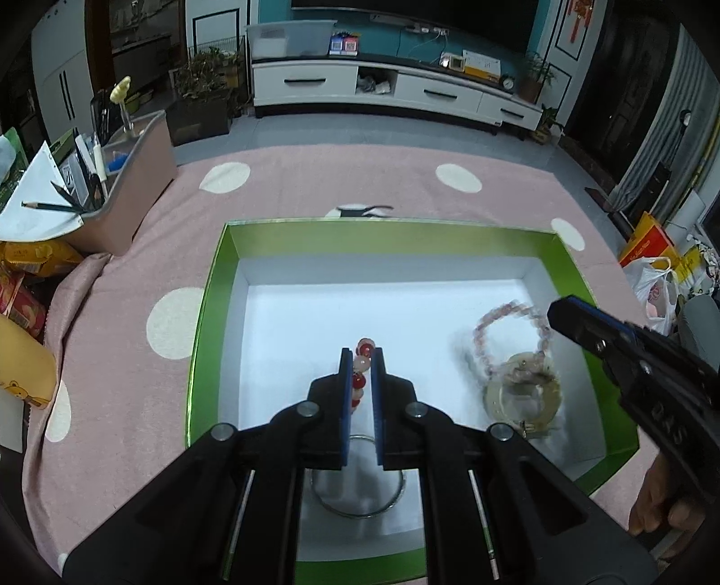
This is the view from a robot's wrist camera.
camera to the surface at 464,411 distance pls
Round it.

18 cm.

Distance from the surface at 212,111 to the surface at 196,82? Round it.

32 cm.

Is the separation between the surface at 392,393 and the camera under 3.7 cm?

No.

